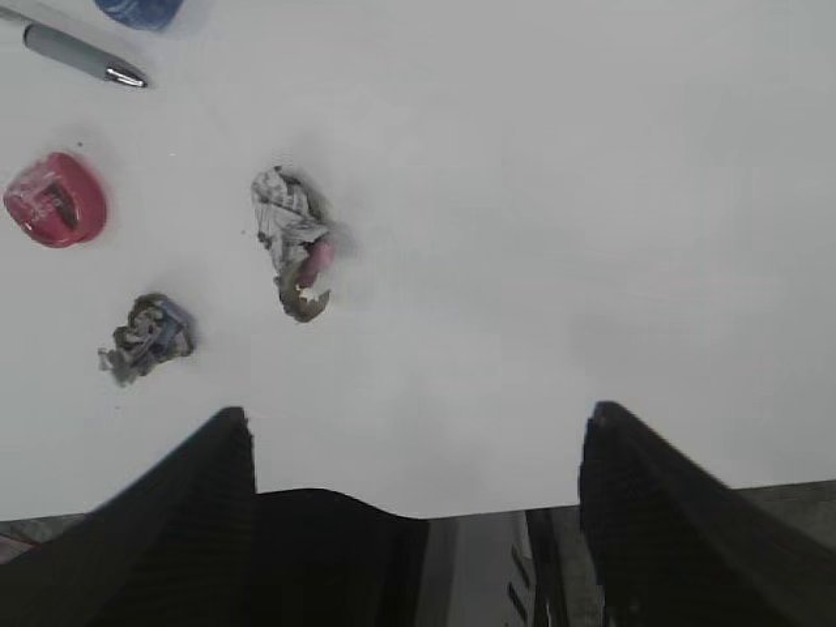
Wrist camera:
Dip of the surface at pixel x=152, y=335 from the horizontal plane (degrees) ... 42
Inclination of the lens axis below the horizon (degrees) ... 73
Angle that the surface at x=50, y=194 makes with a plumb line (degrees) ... 77
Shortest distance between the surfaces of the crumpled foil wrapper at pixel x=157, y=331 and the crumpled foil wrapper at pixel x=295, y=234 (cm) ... 5.3
